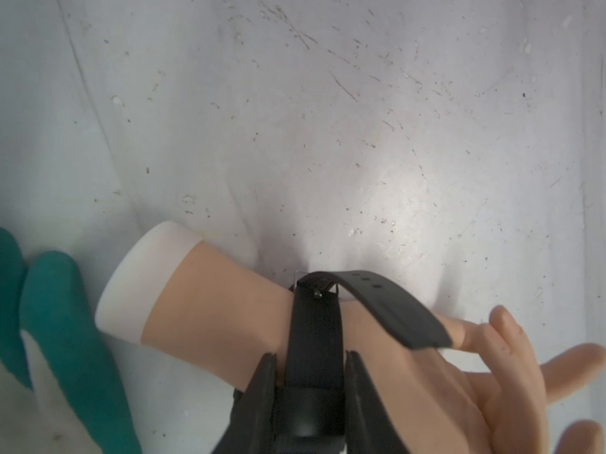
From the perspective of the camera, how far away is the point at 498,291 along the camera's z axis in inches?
6.96

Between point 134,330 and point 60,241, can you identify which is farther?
point 60,241

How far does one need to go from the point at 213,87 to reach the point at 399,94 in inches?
4.18

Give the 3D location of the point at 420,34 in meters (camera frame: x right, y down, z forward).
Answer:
(0.071, -0.109, 0.149)

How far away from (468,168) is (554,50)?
98 millimetres

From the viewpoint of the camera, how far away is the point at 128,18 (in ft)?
0.410

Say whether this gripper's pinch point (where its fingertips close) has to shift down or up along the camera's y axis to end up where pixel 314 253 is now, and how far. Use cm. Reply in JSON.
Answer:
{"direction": "up", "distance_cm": 3.5}

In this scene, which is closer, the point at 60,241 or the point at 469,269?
the point at 60,241

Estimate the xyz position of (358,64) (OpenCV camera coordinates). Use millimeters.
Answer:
(32, -88, 145)

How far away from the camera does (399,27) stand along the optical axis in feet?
0.481

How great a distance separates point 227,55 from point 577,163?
0.247 meters

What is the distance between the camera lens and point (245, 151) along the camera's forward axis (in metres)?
0.140

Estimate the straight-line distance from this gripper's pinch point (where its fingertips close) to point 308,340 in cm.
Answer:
1.5

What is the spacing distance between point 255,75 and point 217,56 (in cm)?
2.0

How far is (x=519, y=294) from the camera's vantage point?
180 millimetres

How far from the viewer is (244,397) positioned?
0.074 metres

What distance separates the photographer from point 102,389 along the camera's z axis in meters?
0.127

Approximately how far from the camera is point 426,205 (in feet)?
0.528

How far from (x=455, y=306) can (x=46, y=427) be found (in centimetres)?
23.0

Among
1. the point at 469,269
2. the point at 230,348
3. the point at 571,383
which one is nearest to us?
the point at 230,348

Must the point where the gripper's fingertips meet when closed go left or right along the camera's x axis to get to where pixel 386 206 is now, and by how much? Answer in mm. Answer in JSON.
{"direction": "right", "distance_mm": 49}

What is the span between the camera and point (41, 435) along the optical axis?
12.2 cm

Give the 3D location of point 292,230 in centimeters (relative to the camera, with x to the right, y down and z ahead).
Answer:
(-0.6, 0.2, 14.8)

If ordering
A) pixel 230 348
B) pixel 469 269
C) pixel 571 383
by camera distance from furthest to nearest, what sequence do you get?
pixel 469 269
pixel 571 383
pixel 230 348

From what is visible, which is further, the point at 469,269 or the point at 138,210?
the point at 469,269

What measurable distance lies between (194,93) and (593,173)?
27.7 centimetres

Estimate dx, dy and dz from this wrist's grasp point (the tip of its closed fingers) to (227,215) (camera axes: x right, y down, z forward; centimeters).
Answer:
(-4.5, -5.5, 4.6)
